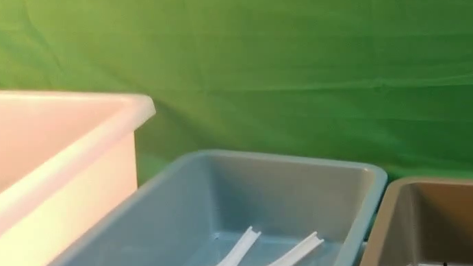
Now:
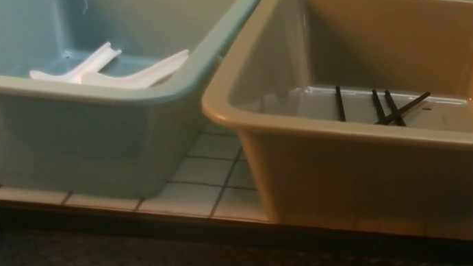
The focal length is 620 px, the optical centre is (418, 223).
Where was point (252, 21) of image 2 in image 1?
[375, 234]
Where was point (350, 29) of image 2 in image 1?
[458, 215]
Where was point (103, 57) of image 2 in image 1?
[247, 242]
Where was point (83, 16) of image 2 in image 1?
[231, 203]
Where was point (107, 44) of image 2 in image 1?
[250, 228]
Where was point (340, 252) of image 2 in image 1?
out of view
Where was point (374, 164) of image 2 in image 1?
out of view
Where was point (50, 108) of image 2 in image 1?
out of view
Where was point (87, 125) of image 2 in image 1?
out of view
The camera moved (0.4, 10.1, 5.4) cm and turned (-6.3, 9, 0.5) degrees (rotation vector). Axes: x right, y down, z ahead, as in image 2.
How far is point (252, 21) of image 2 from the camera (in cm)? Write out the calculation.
Match in image 1: (375, 234)
Lens distortion: small
Corrected for the turn = (375, 234) rotated by (6.3, -9, -0.5) degrees = (275, 166)
Disparity in y = 166 - 21 = 145 px
Pixels from centre = 166 - 223 = -57 px
Depth = (focal length * move down - pixels from centre * move ahead) / disparity = (620 * 10.1 - (-57) * 5.4) / 145 = (6262 - (-307.8)) / 145 = 6569.8 / 145 = 45.3 cm
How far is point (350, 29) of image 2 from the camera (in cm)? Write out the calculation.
Match in image 1: (458, 215)
Lens distortion: small
Corrected for the turn = (458, 215) rotated by (6.3, -9, -0.5) degrees = (360, 146)
Disparity in y = 146 - 29 = 117 px
Pixels from centre = 146 - 223 = -77 px
Depth = (focal length * move down - pixels from centre * move ahead) / disparity = (620 * 10.1 - (-77) * 5.4) / 117 = (6262 - (-415.8)) / 117 = 6677.8 / 117 = 57.1 cm
